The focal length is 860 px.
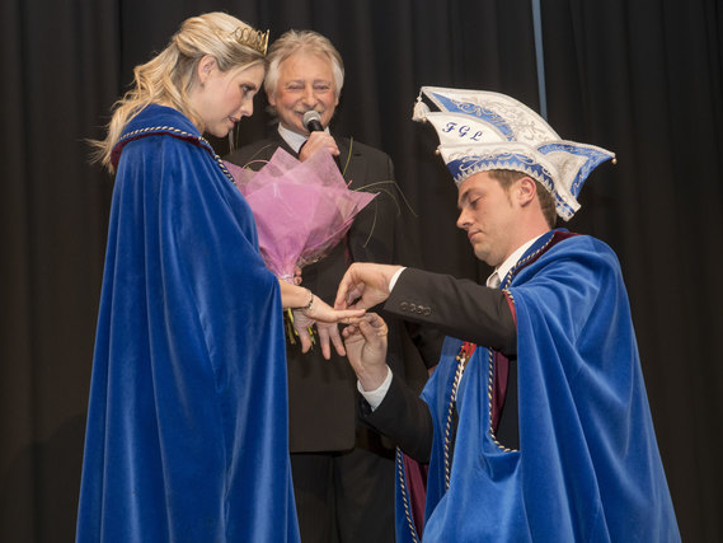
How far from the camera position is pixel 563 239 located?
80.8 inches

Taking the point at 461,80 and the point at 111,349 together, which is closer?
the point at 111,349

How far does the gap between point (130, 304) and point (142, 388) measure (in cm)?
18

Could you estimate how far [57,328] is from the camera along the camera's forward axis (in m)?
3.12

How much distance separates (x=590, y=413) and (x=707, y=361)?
2382 mm

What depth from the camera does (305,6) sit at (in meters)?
3.40

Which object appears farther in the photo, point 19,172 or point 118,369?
point 19,172

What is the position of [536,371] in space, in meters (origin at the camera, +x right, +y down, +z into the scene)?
(0.35, 0.20, 1.75)

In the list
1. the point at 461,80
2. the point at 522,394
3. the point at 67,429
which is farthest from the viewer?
the point at 461,80

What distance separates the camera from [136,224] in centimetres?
189

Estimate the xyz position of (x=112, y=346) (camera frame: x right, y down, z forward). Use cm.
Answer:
(-53, 16, 183)

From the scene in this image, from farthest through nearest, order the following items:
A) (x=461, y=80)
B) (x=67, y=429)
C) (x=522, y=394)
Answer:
1. (x=461, y=80)
2. (x=67, y=429)
3. (x=522, y=394)

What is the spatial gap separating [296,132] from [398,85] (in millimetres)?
892

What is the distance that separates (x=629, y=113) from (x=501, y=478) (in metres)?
2.59

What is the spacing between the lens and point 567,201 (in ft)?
7.10

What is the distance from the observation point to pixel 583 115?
3874 millimetres

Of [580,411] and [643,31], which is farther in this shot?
[643,31]

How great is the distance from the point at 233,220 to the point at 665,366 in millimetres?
2627

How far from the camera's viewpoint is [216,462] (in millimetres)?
1766

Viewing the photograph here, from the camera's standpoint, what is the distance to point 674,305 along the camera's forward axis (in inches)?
154

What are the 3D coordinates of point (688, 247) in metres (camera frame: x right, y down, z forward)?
(1.49, -0.11, 3.97)

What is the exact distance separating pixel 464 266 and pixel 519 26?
1.09 metres

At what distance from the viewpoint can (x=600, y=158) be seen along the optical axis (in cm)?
219
